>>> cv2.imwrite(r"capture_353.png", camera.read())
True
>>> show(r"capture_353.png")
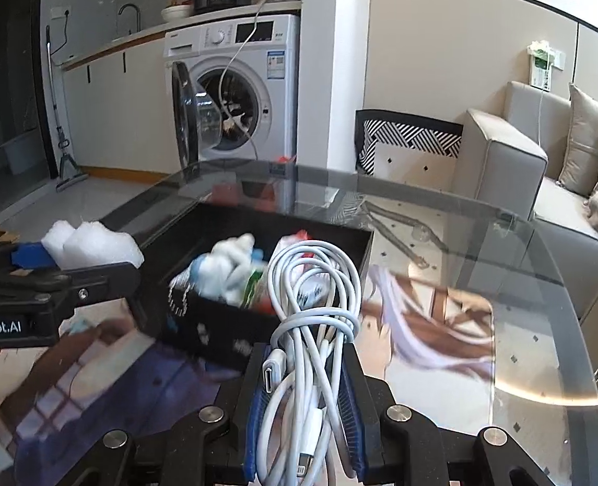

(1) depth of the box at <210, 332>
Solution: around 8.3 in
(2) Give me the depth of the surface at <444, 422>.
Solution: around 7.3 in
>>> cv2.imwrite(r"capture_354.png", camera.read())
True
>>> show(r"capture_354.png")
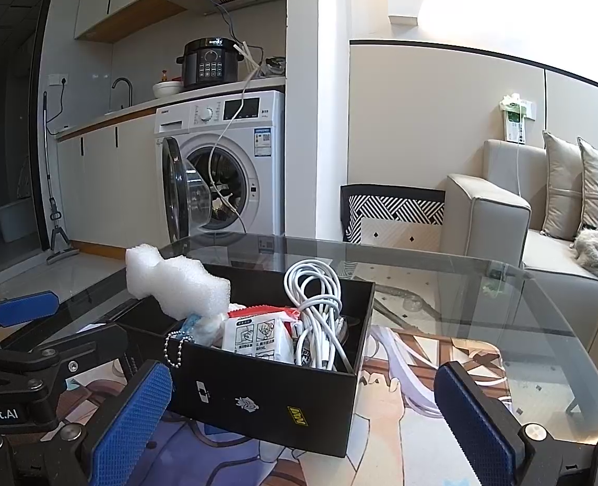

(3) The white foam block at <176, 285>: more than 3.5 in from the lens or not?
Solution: yes
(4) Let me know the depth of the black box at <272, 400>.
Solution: around 6.7 in
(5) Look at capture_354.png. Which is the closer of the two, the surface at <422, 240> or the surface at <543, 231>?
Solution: the surface at <543, 231>
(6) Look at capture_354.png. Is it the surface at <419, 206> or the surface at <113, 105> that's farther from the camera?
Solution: the surface at <113, 105>
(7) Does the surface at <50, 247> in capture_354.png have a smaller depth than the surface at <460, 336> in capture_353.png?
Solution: no
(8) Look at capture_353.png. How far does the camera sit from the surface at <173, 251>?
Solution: around 11.1 in
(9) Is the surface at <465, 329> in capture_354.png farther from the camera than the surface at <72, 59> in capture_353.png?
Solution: no
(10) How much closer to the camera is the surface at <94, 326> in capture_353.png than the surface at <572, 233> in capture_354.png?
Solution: 28.9 in
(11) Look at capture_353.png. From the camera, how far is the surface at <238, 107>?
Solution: around 46.7 in
